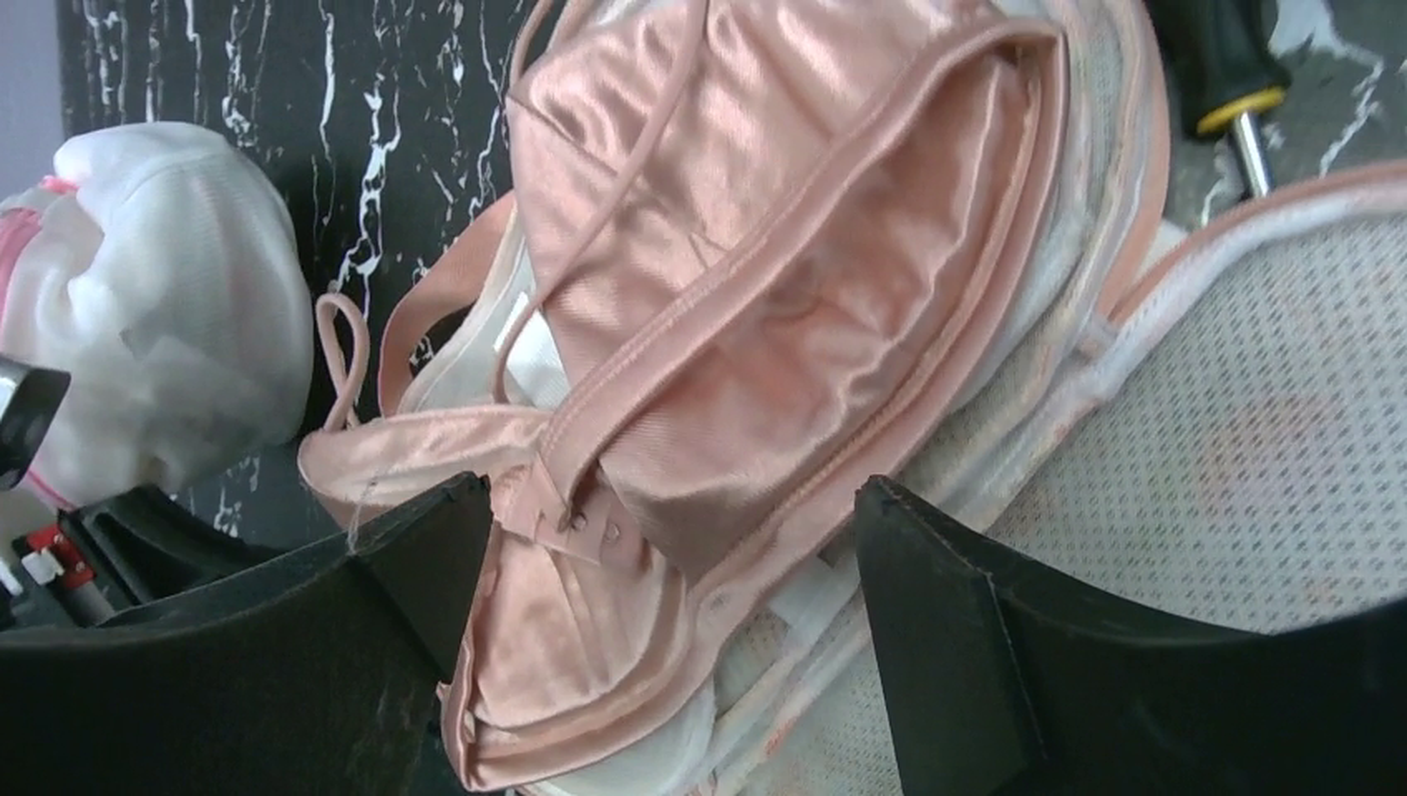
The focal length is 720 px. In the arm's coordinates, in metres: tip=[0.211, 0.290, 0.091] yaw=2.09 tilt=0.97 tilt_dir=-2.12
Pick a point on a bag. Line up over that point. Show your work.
Bag: at (153, 291)
Going straight down, the gripper lands at: (716, 478)
Gap right in the picture: about -0.241 m
Gap up in the picture: about 0.055 m
Picture right, in the arm's axes = (cos(yaw), sin(yaw)) = (cos(2.09), sin(2.09)) = (-0.496, 0.868)
Picture up, in the arm's axes = (-sin(yaw), cos(yaw)) = (-0.868, -0.496)
Move = gap right * picture right + gap up * picture up = -0.241 * (-0.496, 0.868) + 0.055 * (-0.868, -0.496) = (0.072, -0.236) m
New position = tip + move = (0.211, 0.290) + (0.072, -0.236) = (0.283, 0.054) m
Distance to move = sqrt(0.072^2 + (-0.236)^2) = 0.247 m
Lined up to begin with (within 0.02 m)? 0.247 >= 0.02, so no
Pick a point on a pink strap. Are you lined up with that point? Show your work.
Pink strap: at (632, 377)
Going straight down, the gripper lands at: (716, 478)
Gap right in the picture: about -0.022 m
Gap up in the picture: about 0.023 m
Picture right, in the arm's axes = (cos(yaw), sin(yaw)) = (cos(2.09), sin(2.09)) = (-0.496, 0.868)
Picture up, in the arm's axes = (-sin(yaw), cos(yaw)) = (-0.868, -0.496)
Move = gap right * picture right + gap up * picture up = -0.022 * (-0.496, 0.868) + 0.023 * (-0.868, -0.496) = (-0.009, -0.031) m
New position = tip + move = (0.211, 0.290) + (-0.009, -0.031) = (0.202, 0.259) m
Distance to move = sqrt((-0.009)^2 + (-0.031)^2) = 0.032 m
Lined up (within 0.02 m)? 0.032 >= 0.02, so no
